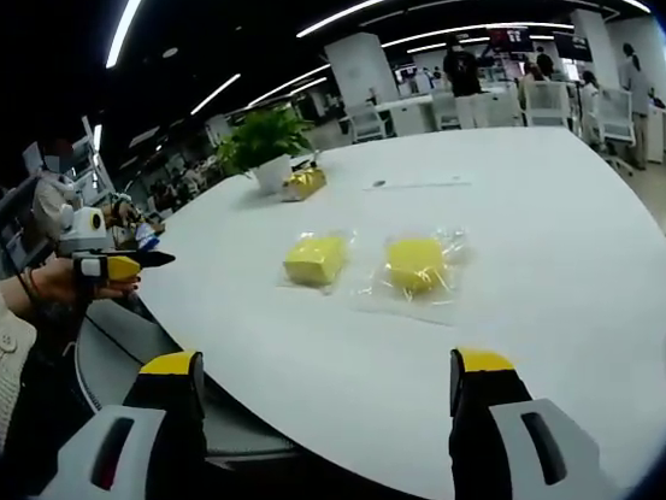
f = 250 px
Seen from the camera, the point at <446, 241> lies at a depth of 15 in.
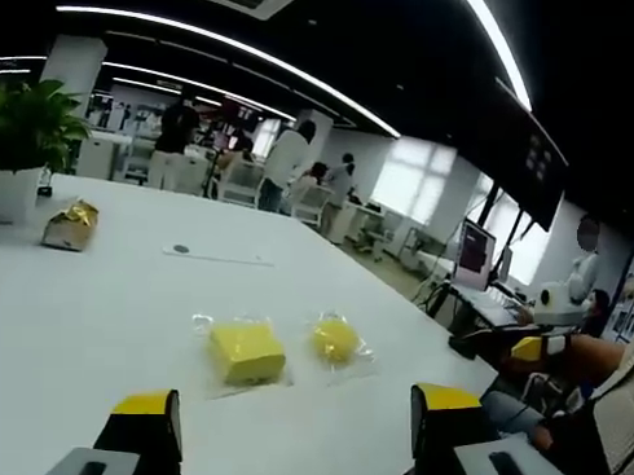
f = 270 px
Seen from the camera, the point at <221, 60> lies at a depth of 179 in.
